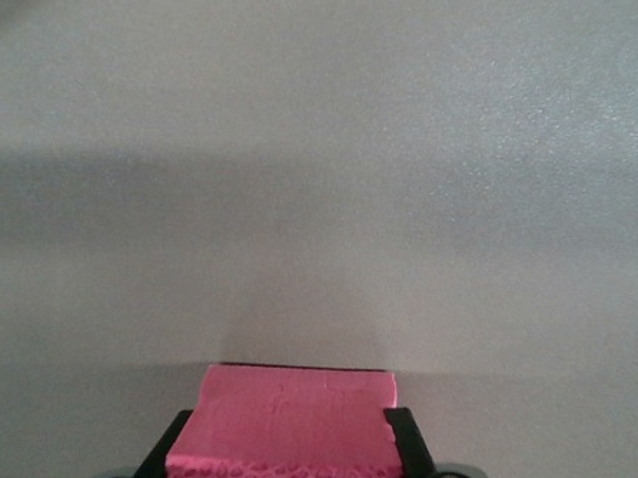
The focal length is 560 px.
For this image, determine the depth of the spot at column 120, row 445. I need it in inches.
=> Approx. 7.6 in.
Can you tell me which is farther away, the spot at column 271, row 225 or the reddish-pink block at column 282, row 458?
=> The spot at column 271, row 225.
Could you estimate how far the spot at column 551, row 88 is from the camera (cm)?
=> Approx. 17.2 cm.
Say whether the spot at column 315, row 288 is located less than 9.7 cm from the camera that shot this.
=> Nope.
